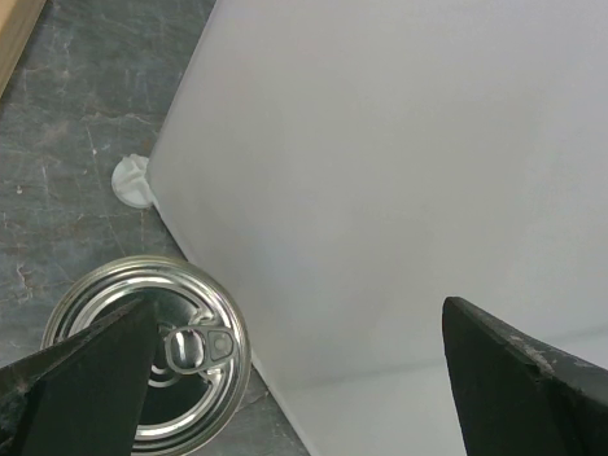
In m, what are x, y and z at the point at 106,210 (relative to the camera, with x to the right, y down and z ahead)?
(-0.128, -0.011, 0.327)

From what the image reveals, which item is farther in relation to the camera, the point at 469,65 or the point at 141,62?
the point at 141,62

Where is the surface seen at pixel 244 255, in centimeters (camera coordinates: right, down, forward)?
(-3.2, 1.5, 27.3)

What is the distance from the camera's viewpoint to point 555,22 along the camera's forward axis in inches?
4.54

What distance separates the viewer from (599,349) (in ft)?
0.466

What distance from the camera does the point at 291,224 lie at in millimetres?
228

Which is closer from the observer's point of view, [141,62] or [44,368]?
[44,368]

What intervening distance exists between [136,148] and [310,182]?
192 millimetres

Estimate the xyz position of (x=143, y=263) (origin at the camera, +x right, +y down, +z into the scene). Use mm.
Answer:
(-70, 16, 219)

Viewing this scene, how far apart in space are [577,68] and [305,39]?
89 mm

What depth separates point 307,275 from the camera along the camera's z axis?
236 millimetres

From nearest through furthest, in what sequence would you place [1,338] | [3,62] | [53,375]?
1. [53,375]
2. [1,338]
3. [3,62]

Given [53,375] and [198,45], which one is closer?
[53,375]

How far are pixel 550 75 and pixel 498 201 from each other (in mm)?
38

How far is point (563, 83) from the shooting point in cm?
12.0

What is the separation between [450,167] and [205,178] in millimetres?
150

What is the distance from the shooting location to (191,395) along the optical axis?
21.0 cm

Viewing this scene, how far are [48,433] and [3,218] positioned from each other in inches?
9.98

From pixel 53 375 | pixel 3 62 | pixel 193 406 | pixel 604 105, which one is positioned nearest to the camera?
pixel 53 375

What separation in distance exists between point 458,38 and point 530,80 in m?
0.022

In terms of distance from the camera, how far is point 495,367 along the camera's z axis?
0.105m

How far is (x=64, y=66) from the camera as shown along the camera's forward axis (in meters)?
0.347

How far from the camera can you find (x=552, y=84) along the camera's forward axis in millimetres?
121
